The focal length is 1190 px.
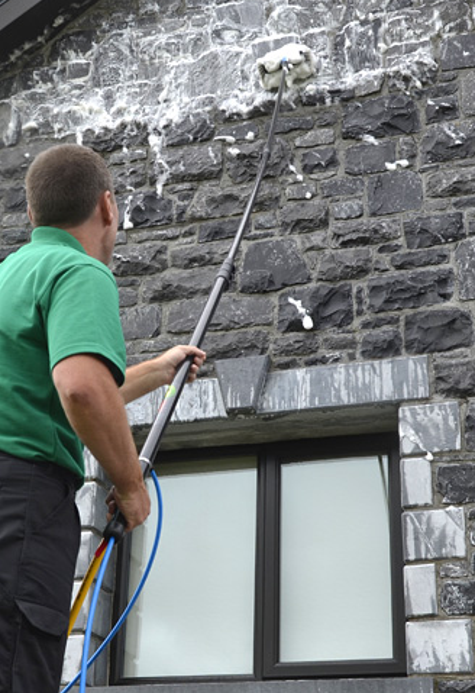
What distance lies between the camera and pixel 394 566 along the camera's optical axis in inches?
211

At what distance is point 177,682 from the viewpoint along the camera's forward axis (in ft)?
17.9

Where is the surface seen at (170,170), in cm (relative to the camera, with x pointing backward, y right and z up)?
(-628, -36, 94)

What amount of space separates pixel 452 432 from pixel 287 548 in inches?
38.0

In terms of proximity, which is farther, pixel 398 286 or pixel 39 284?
pixel 398 286

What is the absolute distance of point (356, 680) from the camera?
487 cm

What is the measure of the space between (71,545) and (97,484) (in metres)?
2.84

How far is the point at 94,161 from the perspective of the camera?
3.40 meters

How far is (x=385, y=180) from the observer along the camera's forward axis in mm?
5878

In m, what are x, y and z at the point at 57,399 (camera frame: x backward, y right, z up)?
(-3.00, -0.46, -0.13)

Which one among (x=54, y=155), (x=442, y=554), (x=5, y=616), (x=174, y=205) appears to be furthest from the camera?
(x=174, y=205)

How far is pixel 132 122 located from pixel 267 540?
2424mm

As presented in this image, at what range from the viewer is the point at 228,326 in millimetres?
5804

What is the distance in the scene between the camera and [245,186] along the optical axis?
6097 mm

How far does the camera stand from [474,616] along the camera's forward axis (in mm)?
4897

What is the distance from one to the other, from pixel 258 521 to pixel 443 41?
2.61 meters

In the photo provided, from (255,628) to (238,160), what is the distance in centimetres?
238

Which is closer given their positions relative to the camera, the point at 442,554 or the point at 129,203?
the point at 442,554

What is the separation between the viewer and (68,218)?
333 centimetres

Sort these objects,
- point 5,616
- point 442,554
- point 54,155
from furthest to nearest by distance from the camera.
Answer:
point 442,554 > point 54,155 > point 5,616

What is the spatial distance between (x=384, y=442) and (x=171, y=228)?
62.1 inches

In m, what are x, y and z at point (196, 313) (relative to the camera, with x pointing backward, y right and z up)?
(-5.91, -0.21, 0.16)

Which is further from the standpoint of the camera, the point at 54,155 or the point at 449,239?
the point at 449,239
